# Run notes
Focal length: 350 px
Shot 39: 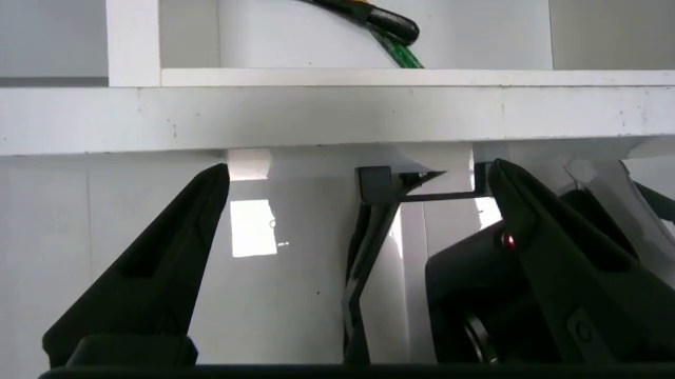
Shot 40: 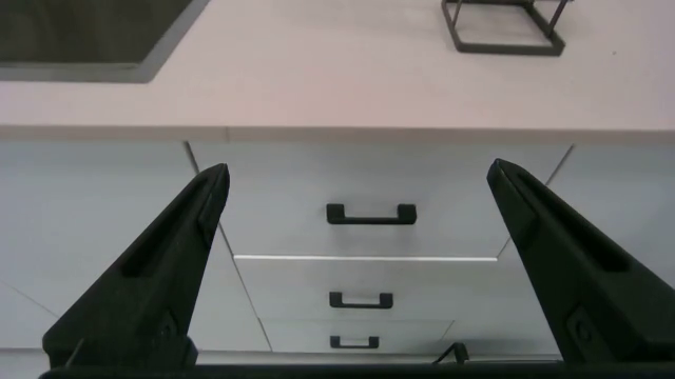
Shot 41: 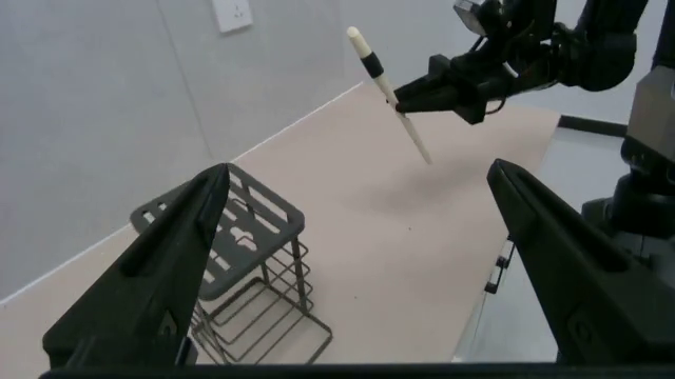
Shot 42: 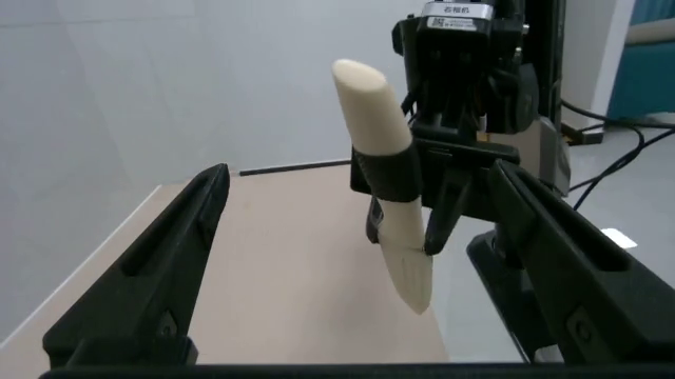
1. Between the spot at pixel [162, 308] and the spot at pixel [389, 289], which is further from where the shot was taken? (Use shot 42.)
spot at pixel [389, 289]
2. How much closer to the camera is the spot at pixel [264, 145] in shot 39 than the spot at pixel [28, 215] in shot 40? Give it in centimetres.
28.7
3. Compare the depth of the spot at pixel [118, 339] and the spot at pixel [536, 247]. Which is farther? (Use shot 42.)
spot at pixel [536, 247]
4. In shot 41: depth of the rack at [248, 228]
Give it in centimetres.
30.5
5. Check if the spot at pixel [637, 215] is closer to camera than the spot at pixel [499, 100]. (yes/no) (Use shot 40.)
No.
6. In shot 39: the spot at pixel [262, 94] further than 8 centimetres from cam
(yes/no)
Yes.
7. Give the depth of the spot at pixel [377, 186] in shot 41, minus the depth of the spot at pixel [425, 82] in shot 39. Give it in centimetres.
55.5
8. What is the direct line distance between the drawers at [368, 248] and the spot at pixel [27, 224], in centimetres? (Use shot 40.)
40.8
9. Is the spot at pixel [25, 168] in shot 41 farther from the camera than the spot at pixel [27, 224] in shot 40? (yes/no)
Yes.
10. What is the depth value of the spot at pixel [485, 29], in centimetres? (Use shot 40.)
38.5
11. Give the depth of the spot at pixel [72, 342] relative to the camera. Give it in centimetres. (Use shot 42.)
6.4
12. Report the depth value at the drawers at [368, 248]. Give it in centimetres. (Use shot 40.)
43.2
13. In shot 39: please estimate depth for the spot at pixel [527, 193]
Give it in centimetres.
10.3
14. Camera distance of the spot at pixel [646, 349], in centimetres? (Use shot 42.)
6.5
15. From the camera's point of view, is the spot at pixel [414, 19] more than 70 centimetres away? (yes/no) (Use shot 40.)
No.
